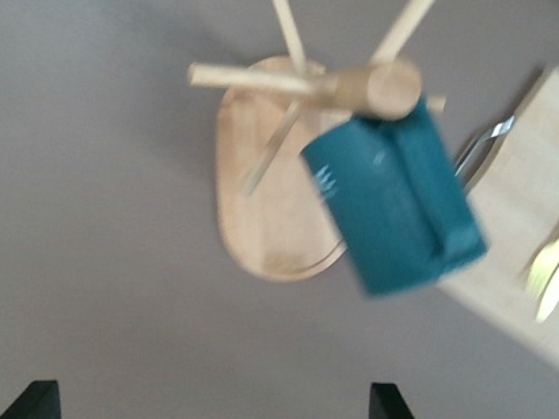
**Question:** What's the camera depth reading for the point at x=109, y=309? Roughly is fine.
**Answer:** About 0.52 m

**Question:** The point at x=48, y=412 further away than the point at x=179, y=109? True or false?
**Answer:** False

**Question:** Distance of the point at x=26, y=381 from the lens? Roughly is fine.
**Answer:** About 0.52 m

